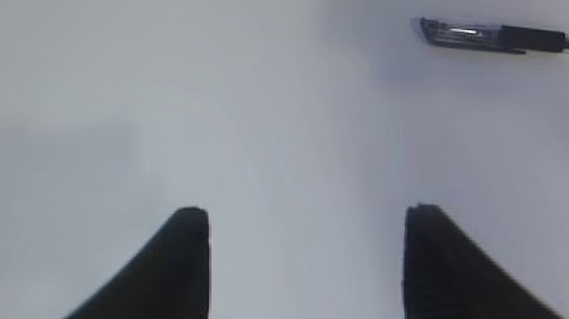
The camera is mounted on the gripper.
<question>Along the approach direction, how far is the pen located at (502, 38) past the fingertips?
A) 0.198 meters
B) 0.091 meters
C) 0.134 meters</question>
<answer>A) 0.198 meters</answer>
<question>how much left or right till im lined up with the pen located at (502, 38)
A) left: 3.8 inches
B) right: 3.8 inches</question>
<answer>B) right: 3.8 inches</answer>
